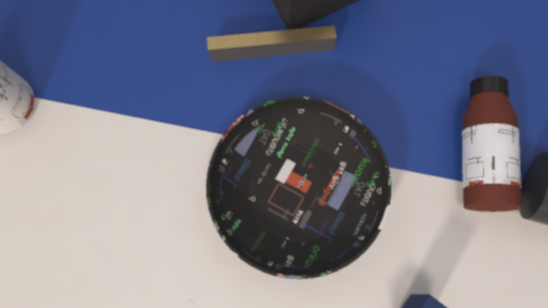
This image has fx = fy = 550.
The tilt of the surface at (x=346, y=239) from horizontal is 37°.
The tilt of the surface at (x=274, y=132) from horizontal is 34°.
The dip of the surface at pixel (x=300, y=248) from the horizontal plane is 29°.
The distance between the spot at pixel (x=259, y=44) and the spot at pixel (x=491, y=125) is 0.197 meters.
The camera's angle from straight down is 14°.
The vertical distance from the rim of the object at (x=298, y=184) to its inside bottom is 0.031 meters.
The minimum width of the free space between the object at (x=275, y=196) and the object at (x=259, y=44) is 0.054 meters.
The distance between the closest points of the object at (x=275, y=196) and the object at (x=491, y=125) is 0.061 meters.
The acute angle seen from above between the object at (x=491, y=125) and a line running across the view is 86°.
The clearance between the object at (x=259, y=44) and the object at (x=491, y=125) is 0.116 meters.
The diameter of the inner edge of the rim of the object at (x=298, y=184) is 0.136 meters.
